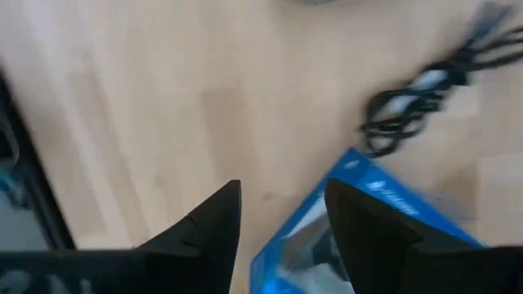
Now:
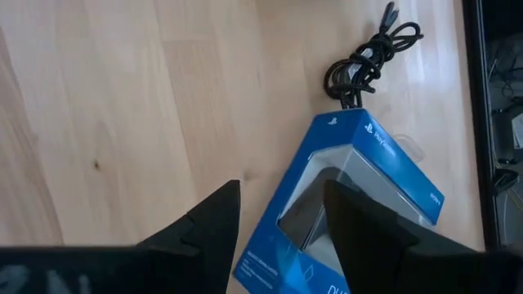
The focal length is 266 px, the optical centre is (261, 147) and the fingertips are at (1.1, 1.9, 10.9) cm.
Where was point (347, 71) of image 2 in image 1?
[392, 105]
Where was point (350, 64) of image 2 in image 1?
[396, 96]
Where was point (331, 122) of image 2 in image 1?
[350, 164]
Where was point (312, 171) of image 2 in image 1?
[319, 207]
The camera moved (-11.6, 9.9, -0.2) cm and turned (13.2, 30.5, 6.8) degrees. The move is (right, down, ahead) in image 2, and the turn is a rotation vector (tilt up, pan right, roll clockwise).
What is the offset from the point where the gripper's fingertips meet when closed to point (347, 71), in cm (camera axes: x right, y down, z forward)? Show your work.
Match in image 1: (392, 105)
Lens distortion: small
With the camera's turn undone = (392, 105) rotated by (-13.2, -30.5, -6.8) degrees = (239, 163)
Disparity in x = 239 - 347 = -108 px
Pixels from centre = 239 - 261 = -22 px
Depth = (focal length * move right - pixels from centre * move ahead) / disparity = (266 * (-11.6) - (-22) * (-0.2)) / (-108) = (-3085.6 - 4.4) / (-108) = -3090 / (-108) = 28.6 cm
Right of the camera = (x - centre x) * depth / focal length = (347 - 261) * 28.6 / 266 = 9.2 cm
Down from the camera = (y - centre y) * depth / focal length = (71 - 147) * 28.6 / 266 = -8.2 cm
From the fingertips = (right, down, depth) - fingertips = (9.2, -8.2, 28.6) - (1.1, 1.9, 10.9) = (8.1, -10.1, 17.7) cm
Between the fingers? no
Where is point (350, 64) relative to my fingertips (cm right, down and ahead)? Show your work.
Match in image 1: (396, 96)
Lens distortion: small
With the camera's turn undone = (396, 96) rotated by (-13.2, -30.5, -6.8) degrees = (241, 155)
Disparity in x = 241 - 350 = -109 px
Pixels from centre = 241 - 261 = -20 px
Depth = (focal length * move right - pixels from centre * move ahead) / disparity = (266 * (-11.6) - (-20) * (-0.2)) / (-109) = (-3085.6 - 4) / (-109) = -3089.6 / (-109) = 28.3 cm
Right of the camera ~ 9.5 cm
Down from the camera ~ -9.0 cm
From the fingertips = (right, down, depth) - fingertips = (9.5, -9.0, 28.3) - (1.1, 1.9, 10.9) = (8.4, -10.9, 17.4) cm
Between the fingers? no
